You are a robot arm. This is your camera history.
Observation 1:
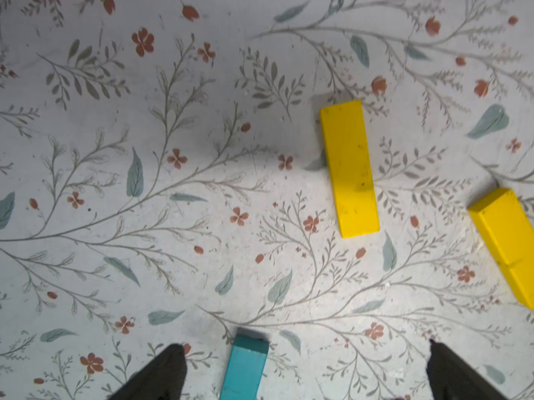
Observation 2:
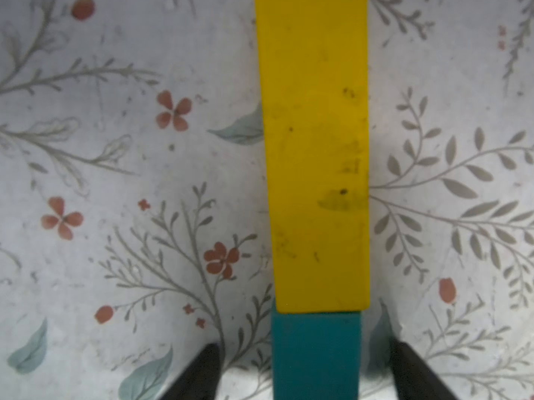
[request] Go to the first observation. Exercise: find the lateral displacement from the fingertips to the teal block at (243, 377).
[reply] left 4.9 cm
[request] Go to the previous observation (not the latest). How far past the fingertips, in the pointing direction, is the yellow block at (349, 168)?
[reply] 11.0 cm
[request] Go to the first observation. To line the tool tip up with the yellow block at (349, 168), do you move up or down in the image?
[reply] up
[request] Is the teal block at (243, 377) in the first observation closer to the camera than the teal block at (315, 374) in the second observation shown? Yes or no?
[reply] no
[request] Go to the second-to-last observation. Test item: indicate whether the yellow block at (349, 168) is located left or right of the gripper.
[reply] right
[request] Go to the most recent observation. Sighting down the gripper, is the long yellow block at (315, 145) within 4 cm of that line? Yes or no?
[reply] no
